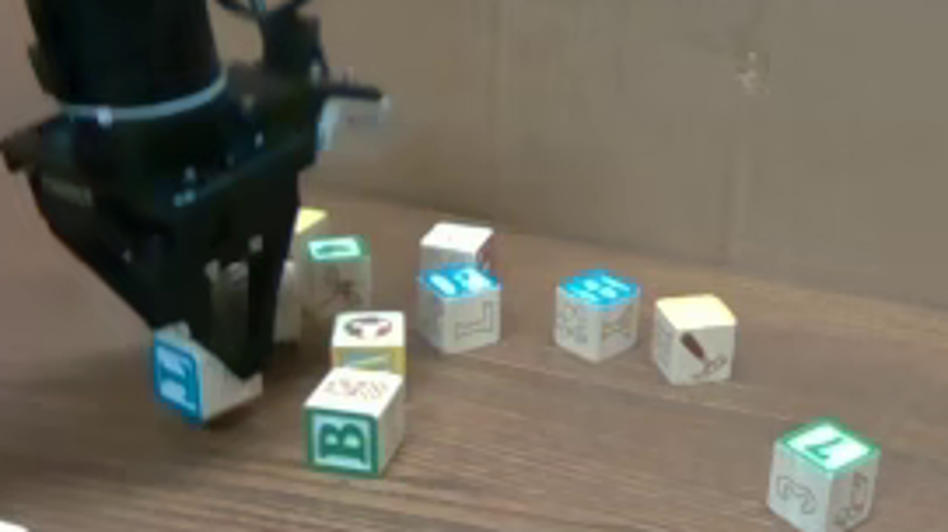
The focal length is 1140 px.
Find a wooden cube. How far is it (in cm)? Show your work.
Pixel: (358, 404)
Endpoints: (355, 372), (355, 474)
Apparent span = 474 - 372 = 102 px
Actual span ≈ 3.9 cm
Distance from the camera = focal length · actual span / apparent span = 1140 · 3.9 / 102 = 43.6 cm
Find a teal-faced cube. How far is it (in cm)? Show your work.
Pixel: (599, 299)
Endpoints: (598, 271), (598, 358)
Apparent span = 358 - 271 = 87 px
Actual span ≈ 4.1 cm
Distance from the camera = focal length · actual span / apparent span = 1140 · 4.1 / 87 = 53.7 cm
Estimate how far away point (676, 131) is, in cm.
63.9
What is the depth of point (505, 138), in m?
0.68
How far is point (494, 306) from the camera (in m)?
0.54
